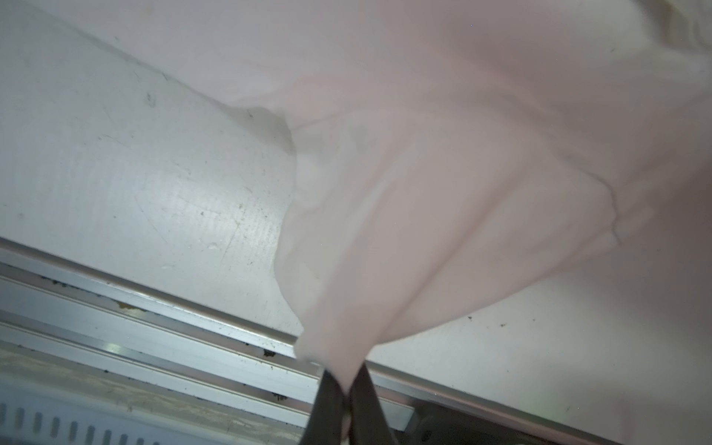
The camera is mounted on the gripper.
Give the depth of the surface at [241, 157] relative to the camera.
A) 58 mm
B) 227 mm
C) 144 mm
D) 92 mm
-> C
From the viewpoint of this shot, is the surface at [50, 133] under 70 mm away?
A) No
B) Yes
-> A
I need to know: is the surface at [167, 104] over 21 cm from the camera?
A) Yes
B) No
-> B
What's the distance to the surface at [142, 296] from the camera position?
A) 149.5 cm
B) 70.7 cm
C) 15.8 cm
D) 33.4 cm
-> C
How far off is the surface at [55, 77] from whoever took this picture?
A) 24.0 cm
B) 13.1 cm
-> B
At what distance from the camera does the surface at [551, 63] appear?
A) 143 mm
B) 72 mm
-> A
